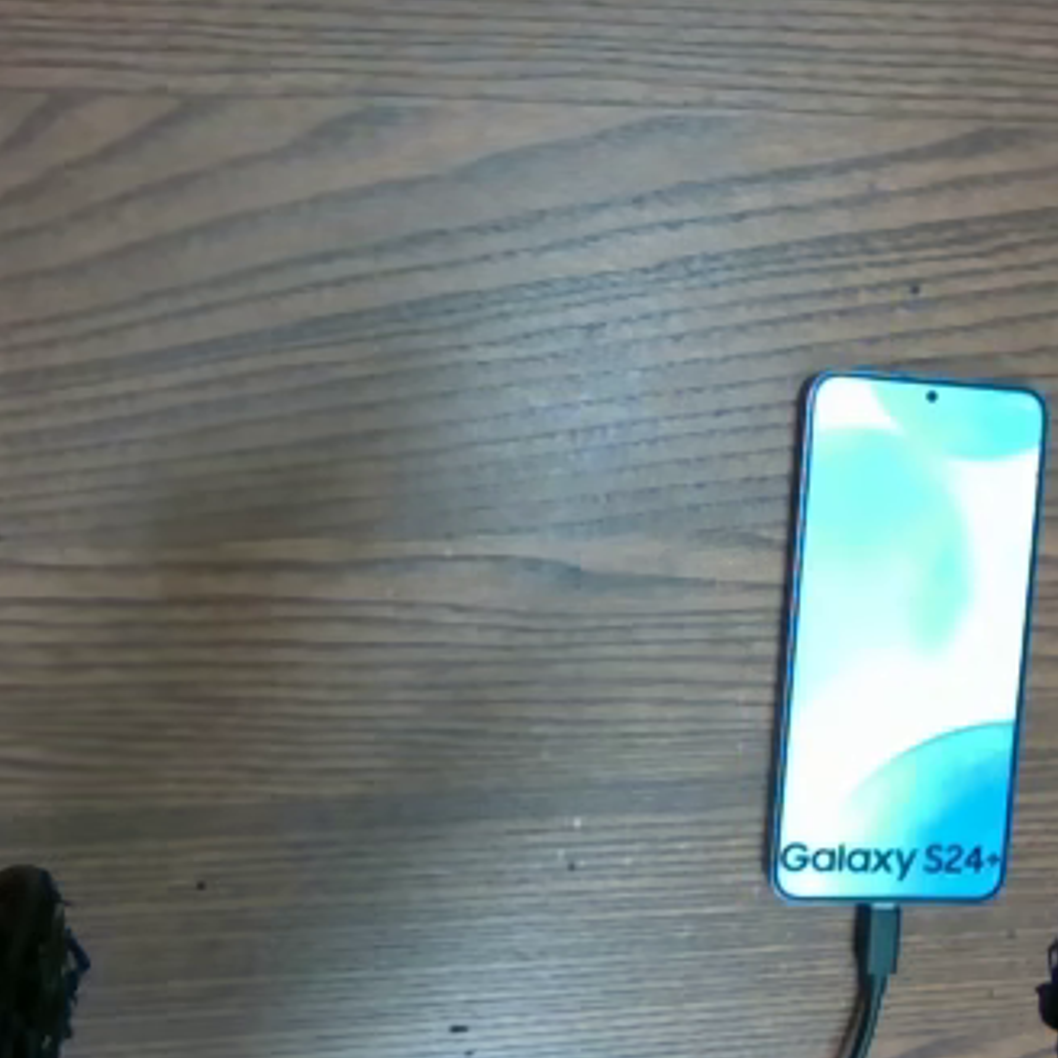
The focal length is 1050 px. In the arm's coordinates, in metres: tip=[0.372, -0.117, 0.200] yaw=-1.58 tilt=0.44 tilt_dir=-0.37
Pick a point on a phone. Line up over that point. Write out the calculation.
Phone: pixel (920, 446)
Going straight down, the gripper lands at: (460, 642)
Gap right in the image ≈ 0.133 m
Gap up in the image ≈ 0.057 m
Image right, in the arm's axes = (cos(yaw), sin(yaw)) = (cos(-1.58), sin(-1.58)) = (-0.009, -1.000)
Image up, in the arm's axes = (-sin(yaw), cos(yaw)) = (1.000, -0.009)
Move = gap right × image right + gap up × image up = 0.133 × (-0.009, -1.000) + 0.057 × (1.000, -0.009) = (0.056, -0.134) m
Goal = tip + move = (0.372, -0.117) + (0.056, -0.134) = (0.428, -0.251) m
Length of the move = √(0.056² + (-0.134)²) = 0.145 m
Lined up before moving (within 0.02 m)? 0.145 ≥ 0.02, so no
